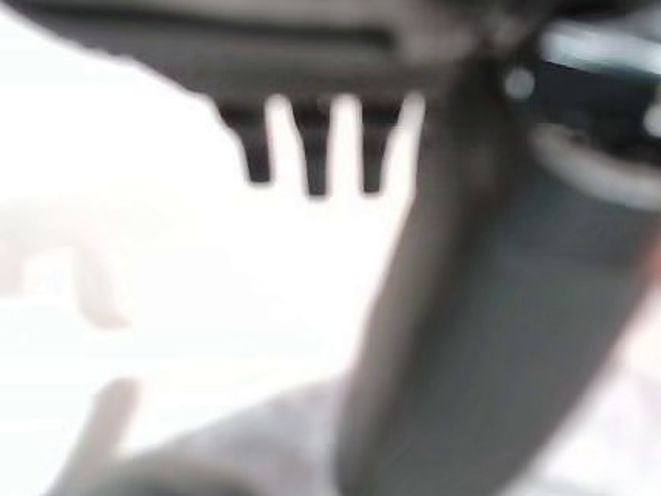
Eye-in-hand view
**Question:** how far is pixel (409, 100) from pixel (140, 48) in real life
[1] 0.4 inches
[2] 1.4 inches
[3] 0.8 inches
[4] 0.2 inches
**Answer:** 2

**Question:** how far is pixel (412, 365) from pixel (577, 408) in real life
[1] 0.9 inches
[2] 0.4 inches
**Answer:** 1

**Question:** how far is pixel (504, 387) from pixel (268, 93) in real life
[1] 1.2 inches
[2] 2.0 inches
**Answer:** 2

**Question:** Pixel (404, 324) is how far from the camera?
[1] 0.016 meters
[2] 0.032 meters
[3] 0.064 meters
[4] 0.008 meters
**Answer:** 3

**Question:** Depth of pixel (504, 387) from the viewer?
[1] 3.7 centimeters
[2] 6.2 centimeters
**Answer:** 2

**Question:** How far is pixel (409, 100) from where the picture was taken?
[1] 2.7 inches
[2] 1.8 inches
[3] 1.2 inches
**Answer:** 1

